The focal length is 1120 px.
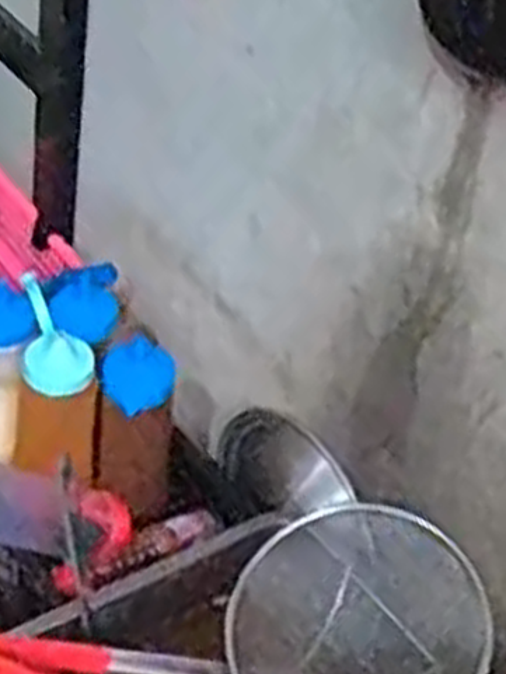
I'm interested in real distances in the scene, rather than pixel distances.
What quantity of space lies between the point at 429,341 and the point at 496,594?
0.189 m

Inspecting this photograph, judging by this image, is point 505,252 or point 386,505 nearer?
point 505,252

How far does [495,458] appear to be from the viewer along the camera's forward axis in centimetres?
82.1

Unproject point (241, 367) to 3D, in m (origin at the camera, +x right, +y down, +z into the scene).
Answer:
(-0.012, 0.028, 1.077)

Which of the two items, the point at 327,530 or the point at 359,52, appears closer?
the point at 359,52

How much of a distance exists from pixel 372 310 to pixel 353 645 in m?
0.262

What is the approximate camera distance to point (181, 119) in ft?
3.386

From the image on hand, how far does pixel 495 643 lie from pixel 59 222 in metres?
0.675

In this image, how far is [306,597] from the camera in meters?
0.931

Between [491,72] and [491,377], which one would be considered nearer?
[491,72]

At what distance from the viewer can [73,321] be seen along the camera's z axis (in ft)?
3.267

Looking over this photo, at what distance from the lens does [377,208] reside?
0.845 meters

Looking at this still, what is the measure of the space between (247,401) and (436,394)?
0.896 feet

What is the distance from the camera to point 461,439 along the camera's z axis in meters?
0.841

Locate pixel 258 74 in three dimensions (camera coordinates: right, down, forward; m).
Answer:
(0.005, -0.218, 0.926)

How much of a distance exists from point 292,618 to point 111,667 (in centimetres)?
15.4

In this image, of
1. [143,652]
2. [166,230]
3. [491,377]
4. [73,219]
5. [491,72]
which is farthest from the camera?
[73,219]

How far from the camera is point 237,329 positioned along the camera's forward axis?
42.04 inches

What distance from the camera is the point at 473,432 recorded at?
0.828m

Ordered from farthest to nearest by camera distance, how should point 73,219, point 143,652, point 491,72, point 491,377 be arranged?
point 73,219
point 143,652
point 491,377
point 491,72

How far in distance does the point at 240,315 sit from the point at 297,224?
0.148 meters

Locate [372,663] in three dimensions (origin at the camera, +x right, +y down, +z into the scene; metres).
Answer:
(0.089, 0.249, 0.899)

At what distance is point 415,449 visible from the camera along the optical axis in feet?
2.904
